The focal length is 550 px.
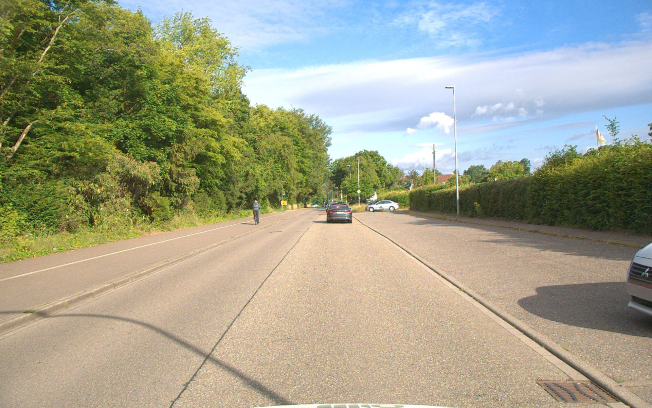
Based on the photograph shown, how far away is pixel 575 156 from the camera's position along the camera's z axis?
22.7m

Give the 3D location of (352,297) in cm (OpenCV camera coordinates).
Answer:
(33, 145, 865)

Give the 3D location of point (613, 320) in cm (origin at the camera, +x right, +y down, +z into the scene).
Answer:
(346, 140, 673)

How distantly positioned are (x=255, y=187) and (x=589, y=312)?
2247 inches

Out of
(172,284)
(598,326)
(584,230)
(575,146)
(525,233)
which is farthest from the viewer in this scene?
(575,146)

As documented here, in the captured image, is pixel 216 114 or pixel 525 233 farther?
pixel 216 114

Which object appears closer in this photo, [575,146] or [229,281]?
[229,281]

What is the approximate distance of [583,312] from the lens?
23.9 feet

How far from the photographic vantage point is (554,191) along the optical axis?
73.9 ft

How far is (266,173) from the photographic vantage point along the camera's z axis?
213ft

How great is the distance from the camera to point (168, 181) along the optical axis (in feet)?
110

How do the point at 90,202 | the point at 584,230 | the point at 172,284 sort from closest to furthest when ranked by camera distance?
the point at 172,284, the point at 584,230, the point at 90,202

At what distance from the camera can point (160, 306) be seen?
8.24m

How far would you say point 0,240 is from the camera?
1559 cm

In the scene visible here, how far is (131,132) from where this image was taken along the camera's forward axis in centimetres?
2960

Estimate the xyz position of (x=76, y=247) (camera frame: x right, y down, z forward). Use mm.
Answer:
(-8798, 1529, 18929)

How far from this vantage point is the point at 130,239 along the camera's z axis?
23903 mm

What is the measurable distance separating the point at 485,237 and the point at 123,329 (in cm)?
1548

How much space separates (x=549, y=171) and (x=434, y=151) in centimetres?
5000

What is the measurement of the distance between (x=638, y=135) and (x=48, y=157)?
73.0 feet

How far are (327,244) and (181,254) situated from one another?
16.6ft

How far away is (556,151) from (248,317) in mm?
20479

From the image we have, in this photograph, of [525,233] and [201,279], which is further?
[525,233]
